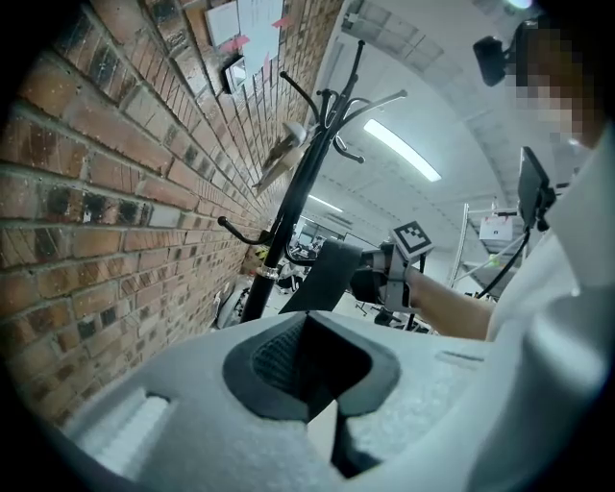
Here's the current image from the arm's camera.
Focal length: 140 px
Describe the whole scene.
A fisheye view looks up into an indoor space with a brick wall on the left and a pale ceiling with long lights. A stand with curved hooks rises near the wall, and a person in light clothing is on the right with a device bearing a square black-and-white marker near their arm. Part of a light-coloured gripper with a dark opening fills the foreground.
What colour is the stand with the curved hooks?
Black
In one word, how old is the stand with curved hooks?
Unknown
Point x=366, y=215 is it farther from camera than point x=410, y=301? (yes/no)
yes
